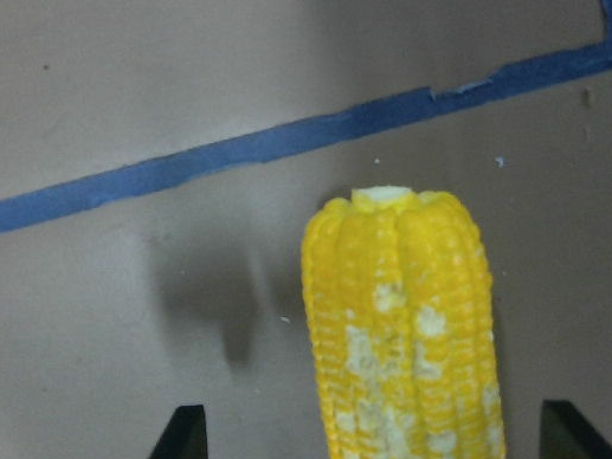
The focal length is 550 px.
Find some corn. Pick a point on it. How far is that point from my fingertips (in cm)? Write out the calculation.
Where the fingertips would meet: at (369, 416), depth ≈ 16.0 cm
Corn: at (398, 279), depth ≈ 13.0 cm
Ahead = object depth - fingertip depth = 13.0 - 16.0 = -3.0 cm
Right of the fingertips ≈ 0.5 cm
Down from the fingertips ≈ -4.4 cm
Distance = √(ahead² + right² + down²) = √((-3.0)² + 0.5² + (-4.4)²) = 5.3 cm
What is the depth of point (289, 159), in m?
0.172
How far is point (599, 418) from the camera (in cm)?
19.1
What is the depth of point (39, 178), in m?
0.169
